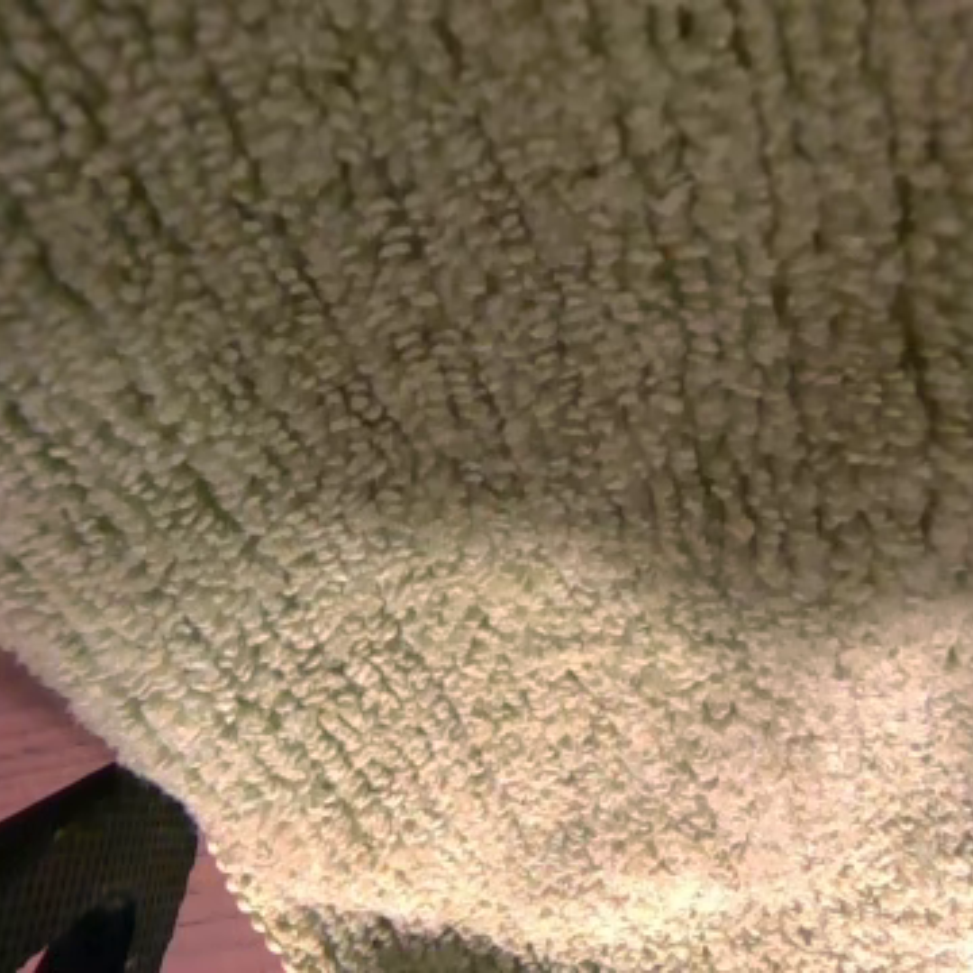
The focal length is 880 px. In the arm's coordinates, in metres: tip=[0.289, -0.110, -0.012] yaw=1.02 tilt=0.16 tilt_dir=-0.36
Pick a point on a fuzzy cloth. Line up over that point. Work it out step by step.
Fuzzy cloth: at (617, 428)
Going straight down, the gripper lands at: (575, 797)
Error right in the image ≈ 0.003 m
Error up in the image ≈ 0.047 m
Image right, in the arm's axes = (cos(yaw), sin(yaw)) = (cos(1.02), sin(1.02)) = (0.523, 0.852)
Image up, in the arm's axes = (-sin(yaw), cos(yaw)) = (-0.852, 0.523)
Move = error right × image right + error up × image up = 0.003 × (0.523, 0.852) + 0.047 × (-0.852, 0.523) = (-0.038, 0.027) m
Target = tip + move = (0.289, -0.110) + (-0.038, 0.027) = (0.251, -0.083) m
Length of the move = √((-0.038)² + 0.027²) = 0.047 m
Lined up already (within 0.02 m)? 0.047 ≥ 0.02, so no
